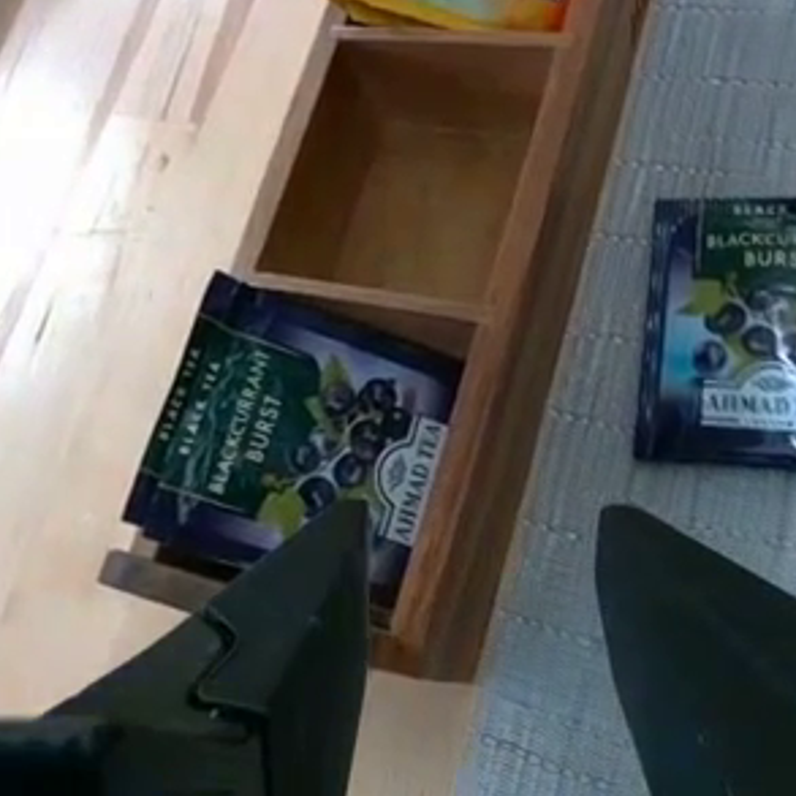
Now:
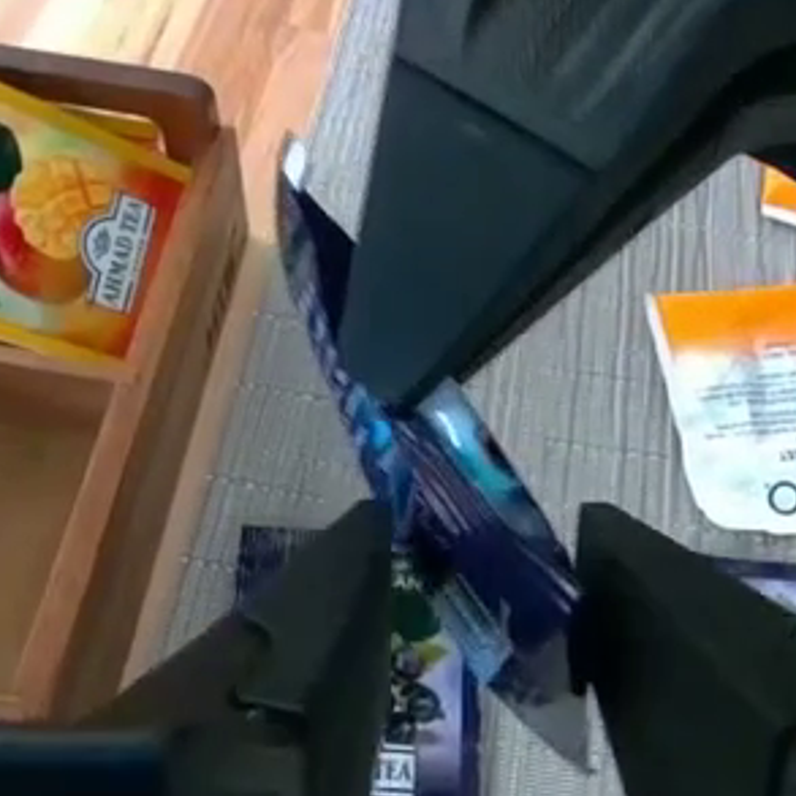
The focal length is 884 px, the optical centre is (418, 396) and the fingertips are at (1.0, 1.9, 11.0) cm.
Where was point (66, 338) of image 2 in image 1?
[506, 25]
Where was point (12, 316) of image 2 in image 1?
[459, 7]
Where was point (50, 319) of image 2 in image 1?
[491, 8]
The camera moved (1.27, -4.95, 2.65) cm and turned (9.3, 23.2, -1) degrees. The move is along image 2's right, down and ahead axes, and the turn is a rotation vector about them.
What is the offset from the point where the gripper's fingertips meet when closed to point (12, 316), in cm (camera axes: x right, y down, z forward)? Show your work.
Same point in image 1: (459, 7)
Lens distortion: small
With the camera's turn undone = (459, 7) rotated by (-9.3, -23.2, 1) degrees = (100, 149)
Parallax in y = 149 - 316 = -167 px
Pixels from centre = 149 - 396 = -247 px
Depth = (focal length * move down - pixels from centre * move ahead) / parallax = (884 * (-4.95) - (-247) * 2.65) / (-167) = (-4375.8 - (-654.55)) / (-167) = -3721.25 / (-167) = 22.3 cm
Right of the camera = (x - centre x) * depth / focal length = (12 - 418) * 22.3 / 884 = -10.2 cm
Down from the camera = (y - centre y) * depth / focal length = (316 - 396) * 22.3 / 884 = -2.0 cm
From the fingertips = (right, down, depth) - fingertips = (-10.2, -2.0, 22.3) - (1.0, 1.9, 11.0) = (-11.2, -3.9, 11.3) cm
Between the fingers? no
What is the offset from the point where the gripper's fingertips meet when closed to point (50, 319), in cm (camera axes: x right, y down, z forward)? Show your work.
Same point in image 1: (491, 8)
Lens distortion: small
With the camera's turn undone = (491, 8) rotated by (-9.3, -23.2, 1) degrees = (134, 155)
Parallax in y = 155 - 319 = -164 px
Pixels from centre = 155 - 396 = -241 px
Depth = (focal length * move down - pixels from centre * move ahead) / parallax = (884 * (-4.95) - (-241) * 2.65) / (-164) = (-4375.8 - (-638.65)) / (-164) = -3737.15 / (-164) = 22.8 cm
Right of the camera = (x - centre x) * depth / focal length = (50 - 418) * 22.8 / 884 = -9.5 cm
Down from the camera = (y - centre y) * depth / focal length = (319 - 396) * 22.8 / 884 = -2.0 cm
From the fingertips = (right, down, depth) - fingertips = (-9.5, -2.0, 22.8) - (1.0, 1.9, 11.0) = (-10.5, -3.9, 11.8) cm
Between the fingers? no
